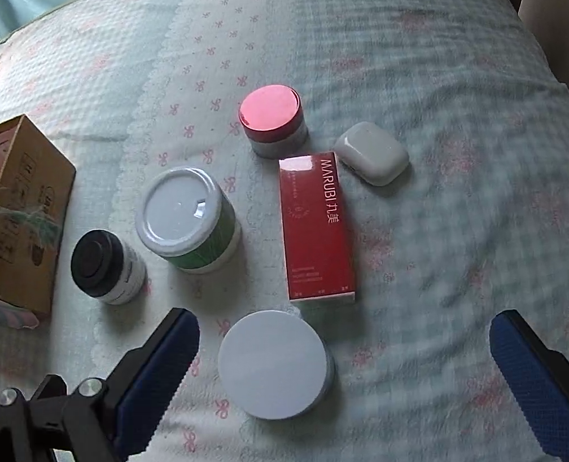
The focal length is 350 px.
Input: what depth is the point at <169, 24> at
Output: 0.418m
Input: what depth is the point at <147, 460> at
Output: 0.214m
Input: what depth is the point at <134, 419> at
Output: 0.073m
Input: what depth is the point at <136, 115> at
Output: 0.348m
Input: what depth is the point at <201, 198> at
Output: 0.238m
